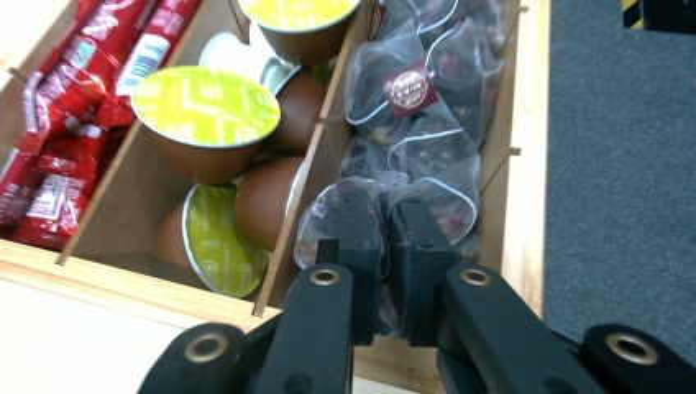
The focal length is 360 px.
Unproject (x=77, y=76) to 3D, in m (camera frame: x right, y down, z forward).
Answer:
(-0.114, -0.051, 0.149)

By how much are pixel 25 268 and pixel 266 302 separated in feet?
0.270

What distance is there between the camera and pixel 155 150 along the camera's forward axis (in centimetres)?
14.7

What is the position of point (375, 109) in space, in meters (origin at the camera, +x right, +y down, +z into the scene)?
(0.012, -0.039, 0.160)

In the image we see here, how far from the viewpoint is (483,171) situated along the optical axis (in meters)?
0.148

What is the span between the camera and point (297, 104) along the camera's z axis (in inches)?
6.14

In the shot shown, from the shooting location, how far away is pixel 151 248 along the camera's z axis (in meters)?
0.150

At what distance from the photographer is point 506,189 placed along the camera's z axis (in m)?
0.117

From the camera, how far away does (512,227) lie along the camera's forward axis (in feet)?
0.362

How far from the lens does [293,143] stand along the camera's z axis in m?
0.156

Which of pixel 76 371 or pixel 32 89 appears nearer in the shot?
pixel 32 89

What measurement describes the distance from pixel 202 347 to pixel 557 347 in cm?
5.5

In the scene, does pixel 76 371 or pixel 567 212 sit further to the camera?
pixel 567 212

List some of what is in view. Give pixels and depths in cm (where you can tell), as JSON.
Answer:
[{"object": "open wooden box", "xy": [524, 164], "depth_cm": 11.8}, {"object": "mesh tea bag", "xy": [425, 186]}]

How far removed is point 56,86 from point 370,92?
13.0cm

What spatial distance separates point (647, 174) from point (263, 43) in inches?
39.33

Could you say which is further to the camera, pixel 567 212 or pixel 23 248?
pixel 567 212

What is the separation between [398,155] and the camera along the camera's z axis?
160 mm
